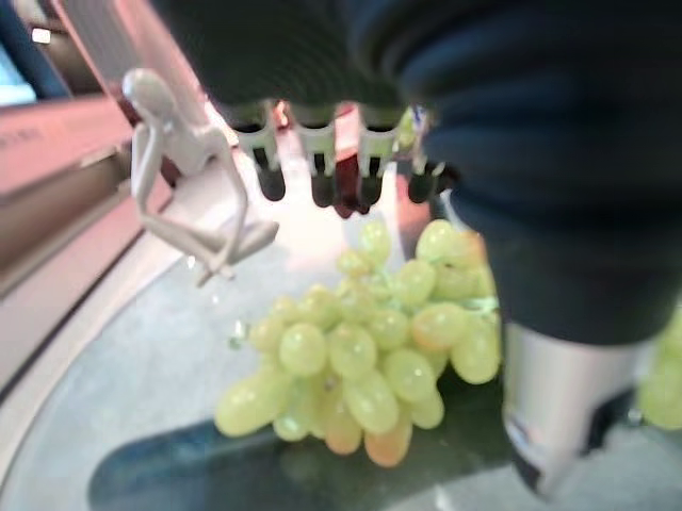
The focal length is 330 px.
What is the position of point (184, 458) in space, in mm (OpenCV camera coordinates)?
(-91, 100, 186)

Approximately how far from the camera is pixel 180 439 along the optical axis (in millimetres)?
199

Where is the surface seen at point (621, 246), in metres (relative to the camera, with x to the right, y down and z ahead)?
(0.036, -0.004, 0.044)

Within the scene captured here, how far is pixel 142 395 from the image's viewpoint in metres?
0.248

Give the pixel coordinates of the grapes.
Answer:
(362, 357)

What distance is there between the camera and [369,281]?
18.6 cm

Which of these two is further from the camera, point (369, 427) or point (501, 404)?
point (501, 404)

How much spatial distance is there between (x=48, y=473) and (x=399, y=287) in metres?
0.254

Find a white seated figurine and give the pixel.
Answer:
(185, 177)

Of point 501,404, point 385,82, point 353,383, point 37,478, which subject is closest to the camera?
point 385,82

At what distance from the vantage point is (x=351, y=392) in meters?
0.120

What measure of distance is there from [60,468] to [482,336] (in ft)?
0.882

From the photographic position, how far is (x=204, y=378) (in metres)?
0.239

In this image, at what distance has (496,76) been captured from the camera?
44 millimetres

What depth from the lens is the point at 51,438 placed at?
0.239m

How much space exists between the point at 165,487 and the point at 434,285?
0.570 ft

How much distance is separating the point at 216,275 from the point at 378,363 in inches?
10.54

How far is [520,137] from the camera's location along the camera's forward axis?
0.045 meters

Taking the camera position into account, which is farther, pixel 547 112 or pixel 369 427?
pixel 369 427
